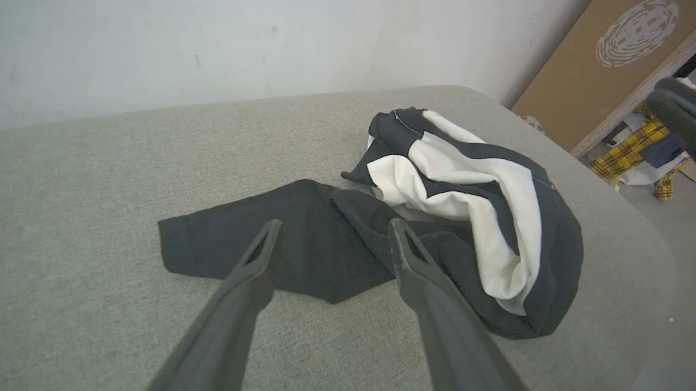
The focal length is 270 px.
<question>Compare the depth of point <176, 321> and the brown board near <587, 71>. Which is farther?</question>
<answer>The brown board near <587, 71> is further away.</answer>
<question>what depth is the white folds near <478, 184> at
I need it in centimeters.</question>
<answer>About 22.3 cm from the camera.</answer>
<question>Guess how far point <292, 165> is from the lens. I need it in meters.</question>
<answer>0.279 m, roughly.</answer>
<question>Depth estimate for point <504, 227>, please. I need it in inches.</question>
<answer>I'd say 7.9 in.</answer>
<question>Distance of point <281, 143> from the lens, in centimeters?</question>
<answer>30.2 cm.</answer>
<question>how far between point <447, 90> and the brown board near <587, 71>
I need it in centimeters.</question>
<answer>Roughly 59.8 cm.</answer>
